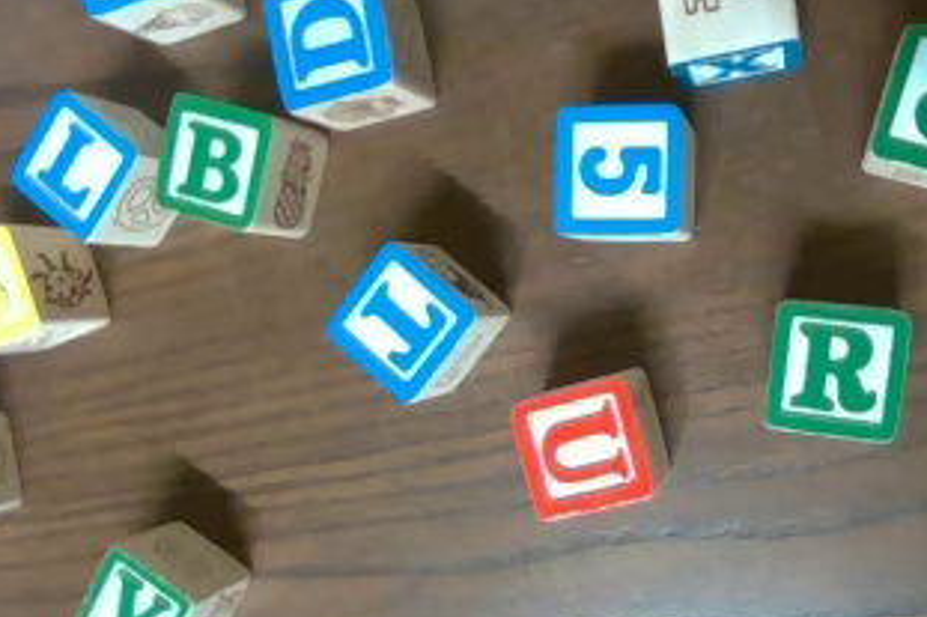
**Question:** gripper aperture needed for the green picture cube @ [839, 344] (inches)?
**Answer:** about 1.1 in

**Question:** depth of the cropped cube @ [344, 16]
In inches, please.
**Answer:** about 9.3 in

**Question:** Work out how far the green picture cube @ [839, 344] is from the camera's viewpoint. In inches, please.
**Answer:** about 8.6 in

